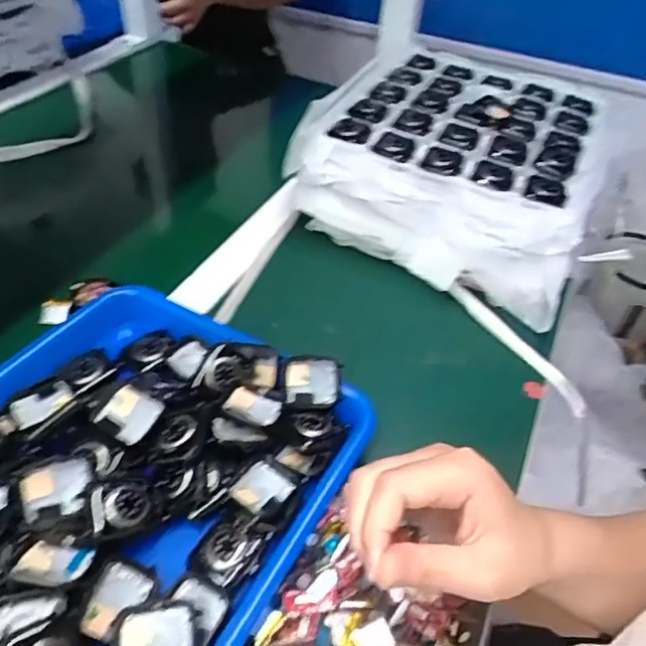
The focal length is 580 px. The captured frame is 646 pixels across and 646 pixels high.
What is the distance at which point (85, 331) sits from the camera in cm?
45.1

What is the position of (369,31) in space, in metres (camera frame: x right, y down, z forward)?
(0.079, -0.489, 0.968)

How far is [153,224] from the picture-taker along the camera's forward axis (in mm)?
1121

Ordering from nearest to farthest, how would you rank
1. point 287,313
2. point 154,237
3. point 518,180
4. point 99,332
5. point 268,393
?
point 268,393 < point 99,332 < point 518,180 < point 287,313 < point 154,237

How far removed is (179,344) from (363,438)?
0.163 meters

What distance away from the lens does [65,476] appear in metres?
0.352

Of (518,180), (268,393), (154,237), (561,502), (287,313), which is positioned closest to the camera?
(268,393)

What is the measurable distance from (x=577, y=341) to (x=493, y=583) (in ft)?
2.639

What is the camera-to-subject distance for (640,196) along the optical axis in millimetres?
1123

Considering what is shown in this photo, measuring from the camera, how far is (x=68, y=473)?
13.83 inches

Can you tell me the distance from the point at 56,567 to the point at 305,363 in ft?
0.644

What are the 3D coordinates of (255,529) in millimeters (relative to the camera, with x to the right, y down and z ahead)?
(-41, 124, 346)

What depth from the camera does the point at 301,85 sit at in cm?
79.2

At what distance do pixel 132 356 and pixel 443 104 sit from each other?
379 mm

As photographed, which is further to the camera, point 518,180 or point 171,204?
point 171,204

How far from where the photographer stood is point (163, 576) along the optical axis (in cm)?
33.3

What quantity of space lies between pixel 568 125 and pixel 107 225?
0.862 metres

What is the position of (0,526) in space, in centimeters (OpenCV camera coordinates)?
(-18.3, 11.6, 32.7)

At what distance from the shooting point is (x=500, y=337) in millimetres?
503

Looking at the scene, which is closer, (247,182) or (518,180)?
(518,180)

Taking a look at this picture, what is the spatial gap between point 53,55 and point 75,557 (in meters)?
0.707

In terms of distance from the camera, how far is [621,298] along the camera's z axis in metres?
1.131
